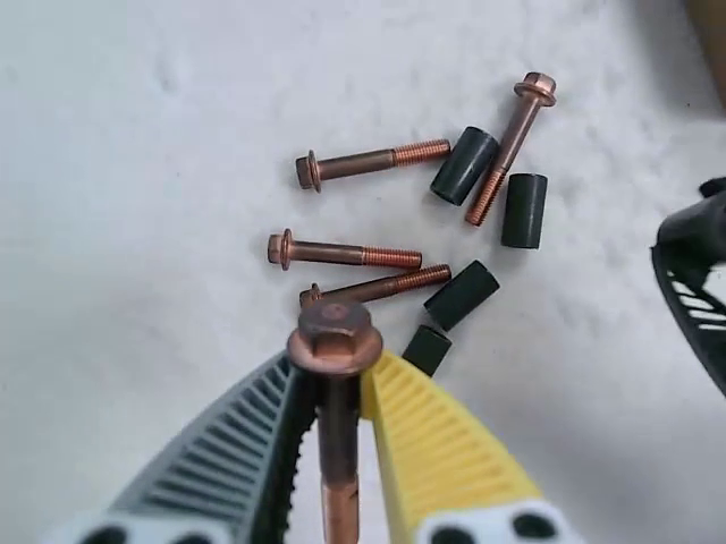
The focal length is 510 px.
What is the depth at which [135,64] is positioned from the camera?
26.6 centimetres

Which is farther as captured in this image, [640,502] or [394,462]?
[640,502]

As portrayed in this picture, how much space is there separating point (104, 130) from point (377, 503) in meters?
0.240

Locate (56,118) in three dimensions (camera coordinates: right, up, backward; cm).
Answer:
(-16.2, 8.2, -26.9)

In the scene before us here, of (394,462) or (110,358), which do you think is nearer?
(394,462)

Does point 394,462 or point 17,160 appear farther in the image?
point 17,160

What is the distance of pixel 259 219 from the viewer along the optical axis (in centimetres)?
26.3

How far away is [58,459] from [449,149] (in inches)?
10.57

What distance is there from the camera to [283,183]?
0.262m

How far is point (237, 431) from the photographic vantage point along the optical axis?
0.317ft

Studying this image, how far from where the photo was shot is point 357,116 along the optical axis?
25.9cm

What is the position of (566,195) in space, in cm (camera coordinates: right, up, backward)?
(9.6, 3.8, -24.5)

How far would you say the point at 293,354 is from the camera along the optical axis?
0.114 meters

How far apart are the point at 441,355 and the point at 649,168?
5.13 inches

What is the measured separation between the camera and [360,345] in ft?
0.369

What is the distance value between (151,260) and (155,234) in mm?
14

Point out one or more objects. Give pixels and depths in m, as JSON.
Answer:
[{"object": "bolt", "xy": [331, 346], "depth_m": 0.111}, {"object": "copper bolts", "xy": [346, 253], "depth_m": 0.256}]

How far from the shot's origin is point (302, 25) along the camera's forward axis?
25.9 cm
